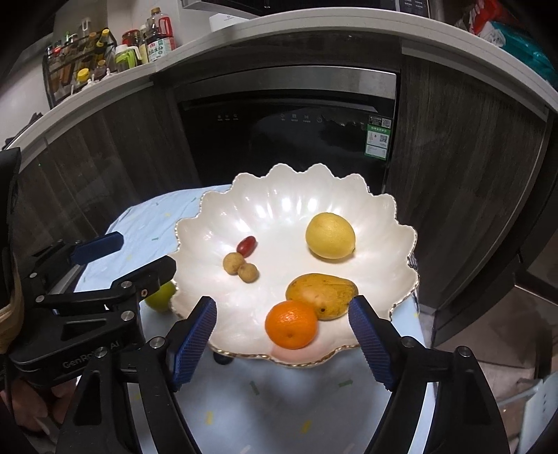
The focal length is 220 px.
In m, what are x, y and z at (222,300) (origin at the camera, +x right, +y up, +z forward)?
(-0.070, -0.070, 0.240)

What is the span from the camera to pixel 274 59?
12.47 inches

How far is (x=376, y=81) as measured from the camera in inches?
10.54

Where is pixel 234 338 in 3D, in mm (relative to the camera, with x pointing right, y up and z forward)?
(-45, -94, 190)

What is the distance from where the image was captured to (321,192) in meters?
0.317

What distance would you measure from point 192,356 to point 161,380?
0.025m

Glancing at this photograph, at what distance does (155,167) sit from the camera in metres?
0.578

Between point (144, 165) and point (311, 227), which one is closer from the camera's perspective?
point (311, 227)

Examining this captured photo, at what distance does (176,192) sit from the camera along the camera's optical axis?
0.440 m

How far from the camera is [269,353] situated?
0.163 meters

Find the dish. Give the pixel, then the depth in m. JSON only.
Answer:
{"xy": [279, 217], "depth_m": 0.328}

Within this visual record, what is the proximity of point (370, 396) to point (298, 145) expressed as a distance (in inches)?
18.51

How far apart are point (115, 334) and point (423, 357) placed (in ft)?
0.431

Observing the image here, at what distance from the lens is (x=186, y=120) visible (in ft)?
1.767

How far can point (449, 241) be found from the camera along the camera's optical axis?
0.399m

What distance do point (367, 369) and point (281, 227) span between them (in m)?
0.225

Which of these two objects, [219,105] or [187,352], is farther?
[219,105]

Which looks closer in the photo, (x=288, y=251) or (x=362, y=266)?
(x=362, y=266)
